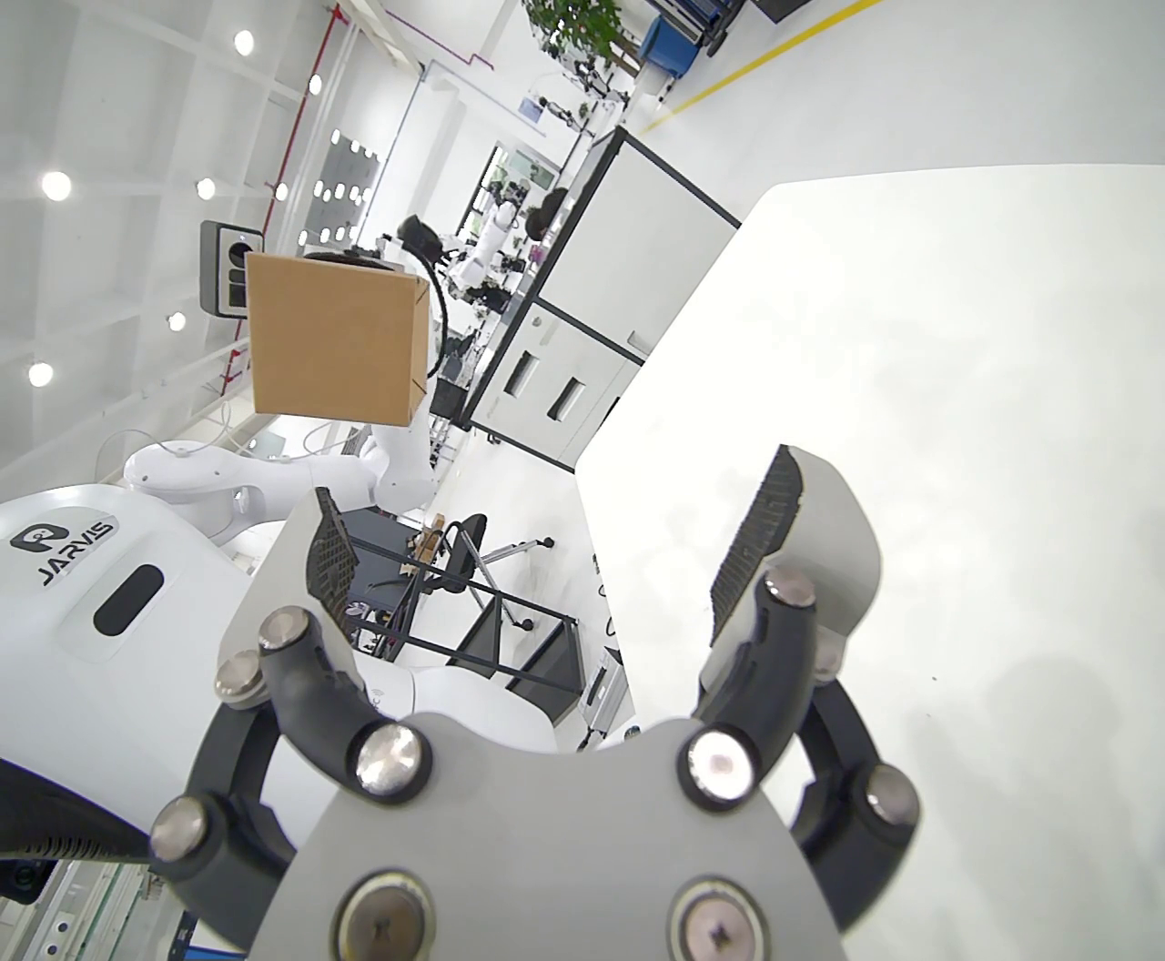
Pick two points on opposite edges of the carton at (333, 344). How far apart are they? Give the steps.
Real span: about 7.8 cm
Endpoints: (326, 418), (341, 264)
Span in the image = sqrt((341 - 326)^2 + (418 - 264)^2) = 155 px
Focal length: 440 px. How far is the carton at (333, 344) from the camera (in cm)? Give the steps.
Depth = focal length * real span / span in the image = 440 * 7.8 / 155 = 22.1 cm
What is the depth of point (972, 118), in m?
0.955
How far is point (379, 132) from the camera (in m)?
5.871
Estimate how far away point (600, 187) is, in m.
0.848
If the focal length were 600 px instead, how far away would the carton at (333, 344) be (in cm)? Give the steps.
Depth = focal length * real span / span in the image = 600 * 7.8 / 155 = 30.2 cm
